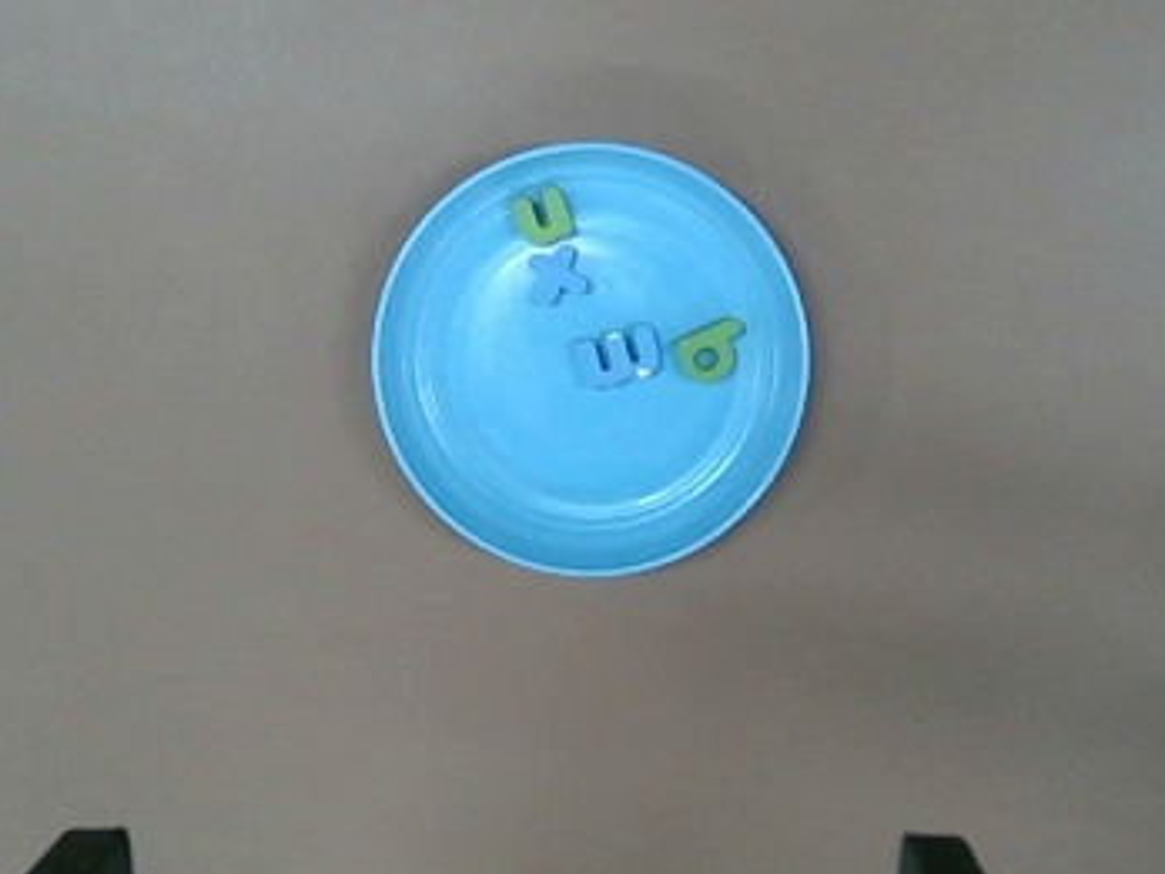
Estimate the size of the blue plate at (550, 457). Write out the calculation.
Actual size ~ 20.2 cm
Edge pixels: (373, 361), (811, 361)
Size in pixels = 811 - 373 = 438 px
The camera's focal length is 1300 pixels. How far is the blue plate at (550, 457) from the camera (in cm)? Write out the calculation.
Distance from the camera = focal length * actual size / size in pixels = 1300 * 20.2 / 438 = 60.0 cm
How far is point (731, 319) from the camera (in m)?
0.60
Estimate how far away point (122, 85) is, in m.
0.60
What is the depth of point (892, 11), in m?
0.59
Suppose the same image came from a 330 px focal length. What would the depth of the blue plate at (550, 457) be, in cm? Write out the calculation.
Distance from the camera = focal length * actual size / size in pixels = 330 * 20.2 / 438 = 15.2 cm
